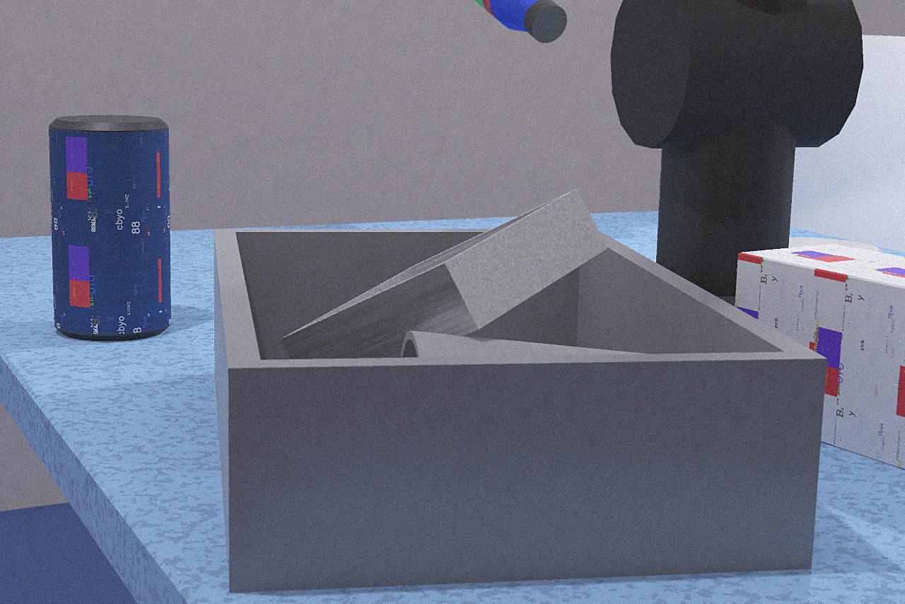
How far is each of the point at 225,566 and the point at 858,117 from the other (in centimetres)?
91.0

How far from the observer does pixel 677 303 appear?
631 mm

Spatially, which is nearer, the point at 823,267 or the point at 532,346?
the point at 532,346

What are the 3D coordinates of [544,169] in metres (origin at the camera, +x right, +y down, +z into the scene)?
(0.219, -0.318, 3.609)

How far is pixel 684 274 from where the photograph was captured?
33.14 inches

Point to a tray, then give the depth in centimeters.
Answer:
[457,285], 54.7 centimeters

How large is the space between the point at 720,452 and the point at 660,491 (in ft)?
0.079

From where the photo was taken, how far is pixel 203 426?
2.233 ft

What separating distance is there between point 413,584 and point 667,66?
399mm

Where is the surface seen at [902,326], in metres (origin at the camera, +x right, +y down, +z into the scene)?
(0.189, 0.010, 0.634)

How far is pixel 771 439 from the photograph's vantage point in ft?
1.676

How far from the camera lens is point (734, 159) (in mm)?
819

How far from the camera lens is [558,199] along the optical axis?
60.0 centimetres

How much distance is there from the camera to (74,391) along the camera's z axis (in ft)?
2.412

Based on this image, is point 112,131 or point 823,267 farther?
point 112,131

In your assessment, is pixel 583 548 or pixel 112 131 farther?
pixel 112 131

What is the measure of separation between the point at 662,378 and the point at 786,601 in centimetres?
8.3

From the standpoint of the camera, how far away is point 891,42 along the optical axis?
1238mm
